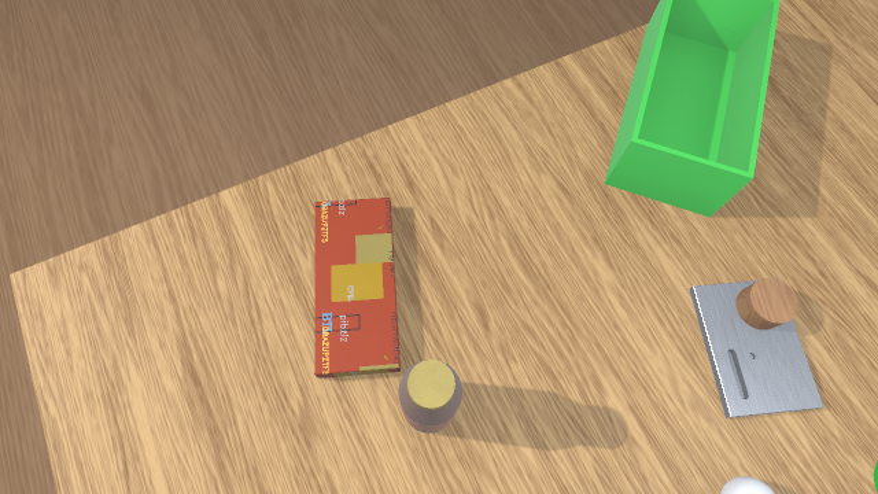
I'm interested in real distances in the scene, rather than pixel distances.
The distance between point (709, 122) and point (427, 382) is 42.4 cm.
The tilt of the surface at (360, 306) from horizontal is 0°.
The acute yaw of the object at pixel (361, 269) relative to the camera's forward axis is 9°.
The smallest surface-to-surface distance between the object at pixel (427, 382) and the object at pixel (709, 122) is 25.1 cm.
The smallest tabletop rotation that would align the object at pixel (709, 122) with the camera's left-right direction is 70°.
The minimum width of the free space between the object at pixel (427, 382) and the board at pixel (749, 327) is 22.5 cm.
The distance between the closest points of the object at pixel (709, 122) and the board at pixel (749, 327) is 7.0 cm.
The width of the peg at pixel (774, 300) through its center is 4.0 cm.
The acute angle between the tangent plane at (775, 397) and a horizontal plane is 0°.
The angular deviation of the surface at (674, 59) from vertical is 90°.
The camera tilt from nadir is 22°.
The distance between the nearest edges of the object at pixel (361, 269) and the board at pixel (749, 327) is 26.8 cm.
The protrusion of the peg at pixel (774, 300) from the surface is 2.3 cm.
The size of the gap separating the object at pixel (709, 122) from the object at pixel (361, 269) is 21.2 cm.
